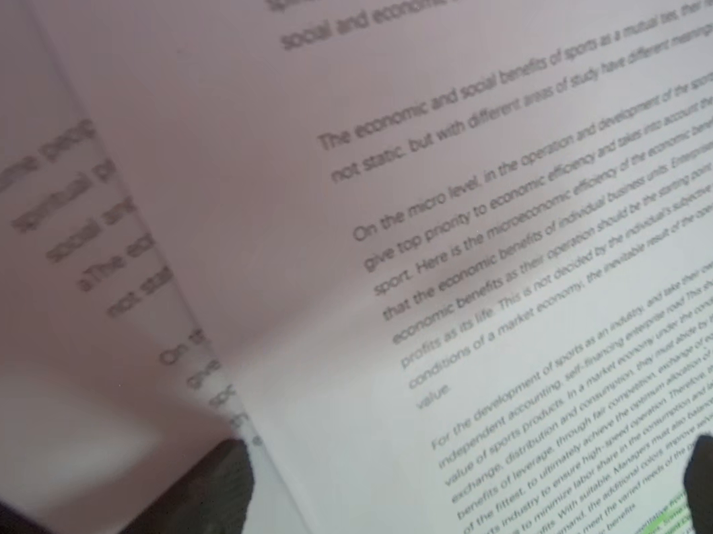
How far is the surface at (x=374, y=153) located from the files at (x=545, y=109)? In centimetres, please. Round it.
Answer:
4 cm
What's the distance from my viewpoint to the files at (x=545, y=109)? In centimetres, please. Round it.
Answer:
10 cm
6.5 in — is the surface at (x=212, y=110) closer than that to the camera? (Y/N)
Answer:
Y
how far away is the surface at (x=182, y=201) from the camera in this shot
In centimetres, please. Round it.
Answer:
9 cm
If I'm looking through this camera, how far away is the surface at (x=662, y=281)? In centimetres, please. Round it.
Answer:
12 cm
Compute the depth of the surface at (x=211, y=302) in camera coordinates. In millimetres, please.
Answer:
98 mm
